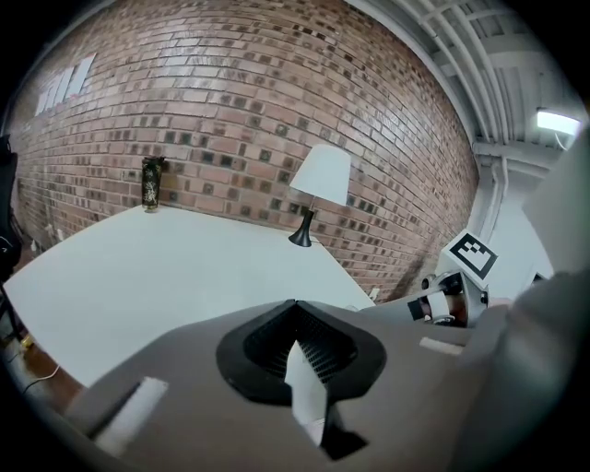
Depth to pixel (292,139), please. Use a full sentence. Pixel (292,139) is at a depth of 50.9 centimetres.
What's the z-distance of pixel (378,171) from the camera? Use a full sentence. The distance between the camera and pixel (378,171) comes out to 65.5 centimetres.
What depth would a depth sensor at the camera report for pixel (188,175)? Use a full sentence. In camera coordinates, pixel (188,175) has a depth of 45.8 centimetres.
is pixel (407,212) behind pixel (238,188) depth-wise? Yes
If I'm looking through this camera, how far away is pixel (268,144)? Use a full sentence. The depth of pixel (268,144) is 49.5 centimetres.
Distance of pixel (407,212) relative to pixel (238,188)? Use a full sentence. The segment joining pixel (238,188) and pixel (407,212) has a length of 108.0 centimetres.
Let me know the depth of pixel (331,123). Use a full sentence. Pixel (331,123) appears at a camera distance of 51.4 centimetres.
